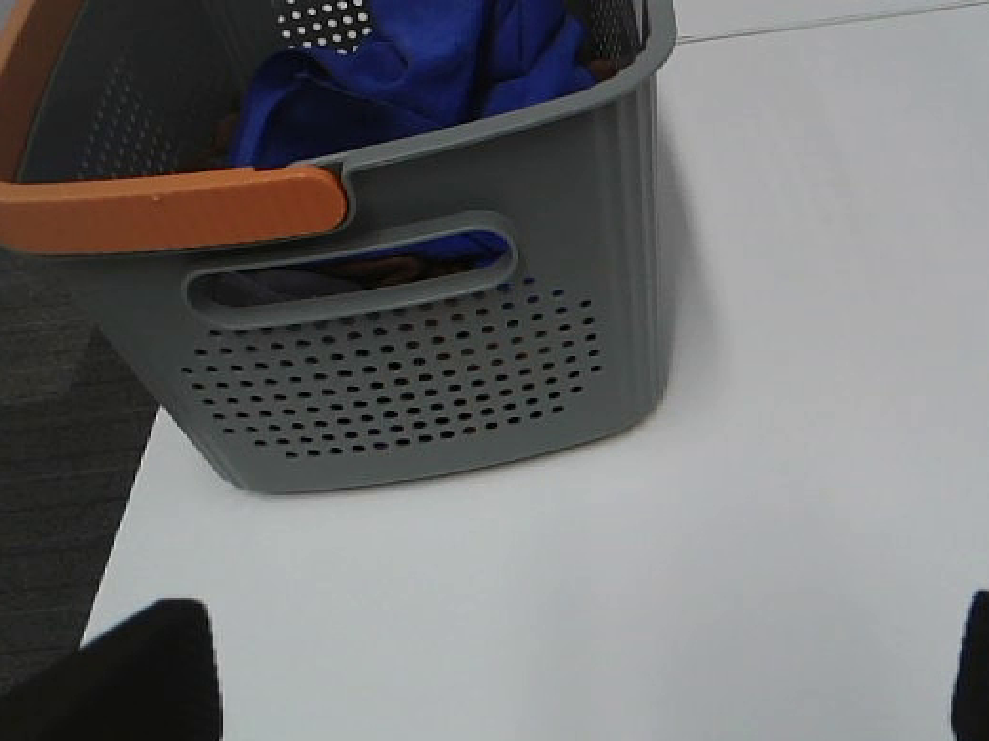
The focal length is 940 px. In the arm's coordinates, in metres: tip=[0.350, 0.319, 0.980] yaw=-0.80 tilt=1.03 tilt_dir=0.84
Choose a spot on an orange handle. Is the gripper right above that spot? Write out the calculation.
Orange handle: pixel (161, 204)
Where the gripper would land: below the picture
Error right in the picture ≈ -0.144 m
Error up in the picture ≈ 0.192 m
Picture right, in the arm's axes = (cos(yaw), sin(yaw)) = (cos(-0.80), sin(-0.80)) = (0.697, -0.717)
Picture up, in the arm's axes = (-sin(yaw), cos(yaw)) = (0.717, 0.697)
Move = error right × picture right + error up × picture up = -0.144 × (0.697, -0.717) + 0.192 × (0.717, 0.697) = (0.037, 0.237) m
Target = tip + move = (0.350, 0.319) + (0.037, 0.237) = (0.387, 0.556) m
Length of the move = √(0.037² + 0.237²) = 0.240 m
Lined up (within 0.02 m)? 0.240 ≥ 0.02, so no
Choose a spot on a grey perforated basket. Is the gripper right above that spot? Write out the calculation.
Grey perforated basket: pixel (439, 362)
Where the gripper would land: below the picture
Error right in the picture ≈ -0.077 m
Error up in the picture ≈ 0.207 m
Picture right, in the arm's axes = (cos(yaw), sin(yaw)) = (cos(-0.80), sin(-0.80)) = (0.697, -0.717)
Picture up, in the arm's axes = (-sin(yaw), cos(yaw)) = (0.717, 0.697)
Move = error right × picture right + error up × picture up = -0.077 × (0.697, -0.717) + 0.207 × (0.717, 0.697) = (0.095, 0.199) m
Target = tip + move = (0.350, 0.319) + (0.095, 0.199) = (0.445, 0.518) m
Length of the move = √(0.095² + 0.199²) = 0.221 m
Lined up (within 0.02 m)? 0.221 ≥ 0.02, so no
